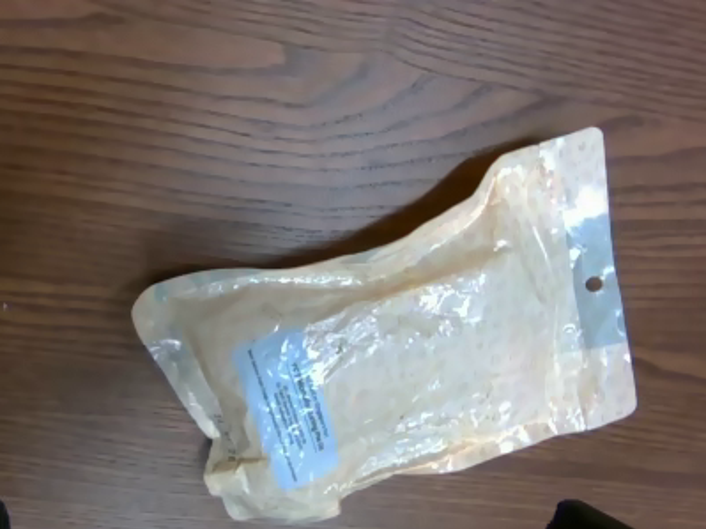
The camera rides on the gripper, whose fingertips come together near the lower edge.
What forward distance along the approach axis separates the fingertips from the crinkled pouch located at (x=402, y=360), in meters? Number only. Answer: 0.162
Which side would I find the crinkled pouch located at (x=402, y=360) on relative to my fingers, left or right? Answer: right
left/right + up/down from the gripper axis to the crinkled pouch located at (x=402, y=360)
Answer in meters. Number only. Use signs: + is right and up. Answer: (0.063, -0.063)
